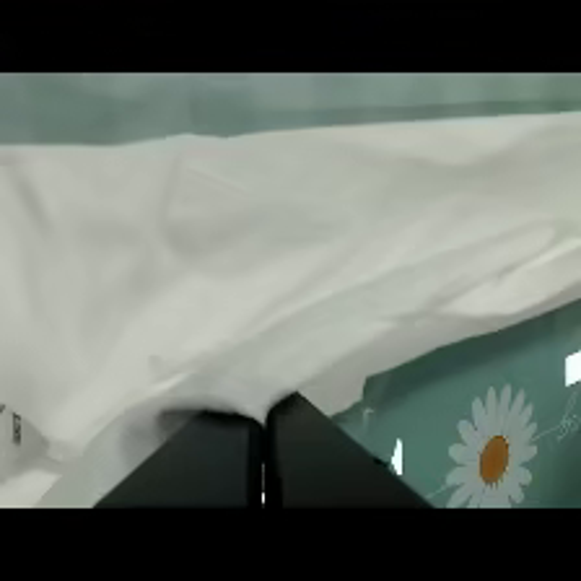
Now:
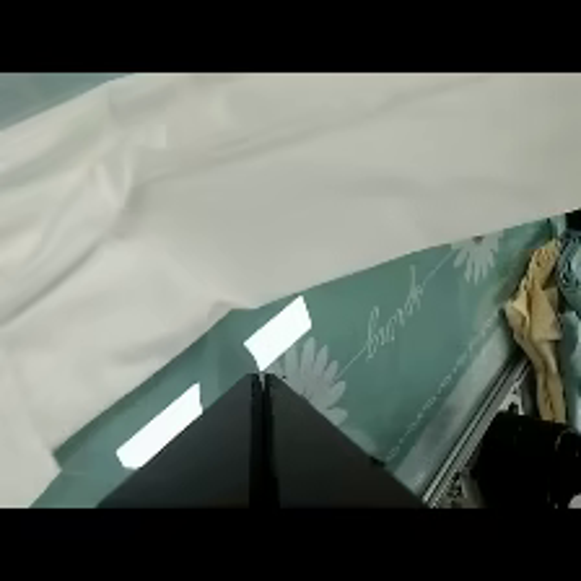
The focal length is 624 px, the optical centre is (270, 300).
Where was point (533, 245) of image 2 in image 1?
out of view
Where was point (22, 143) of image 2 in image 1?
[399, 145]
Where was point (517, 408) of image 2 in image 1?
out of view
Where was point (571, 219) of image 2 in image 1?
out of view
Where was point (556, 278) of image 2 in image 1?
out of view
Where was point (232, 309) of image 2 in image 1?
[478, 335]
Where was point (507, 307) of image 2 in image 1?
out of view
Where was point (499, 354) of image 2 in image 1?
out of view
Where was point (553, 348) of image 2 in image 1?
out of view
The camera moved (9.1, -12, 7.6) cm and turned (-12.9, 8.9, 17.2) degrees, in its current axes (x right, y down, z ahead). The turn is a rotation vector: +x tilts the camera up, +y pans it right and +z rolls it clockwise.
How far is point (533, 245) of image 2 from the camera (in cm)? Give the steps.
In image 1: out of view, so can't triangulate
Depth by eye ≈ 74.2 cm
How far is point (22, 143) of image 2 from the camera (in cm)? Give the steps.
In image 1: (399, 145)
Lens distortion: small
Corrected for the turn = (399, 145) rotated by (12.9, -8.9, -17.2) degrees = (231, -30)
Parallax in x = 231 − 22 = 209 px
Pixels from centre = 231 − 270 = -39 px
Depth = (focal length × move right − pixels from centre × move ahead) / parallax = (624 × 9.1 − (-39) × 7.6) / 209 = (5678.4 − (-296.4)) / 209 = 5974.8 / 209 = 28.6 cm
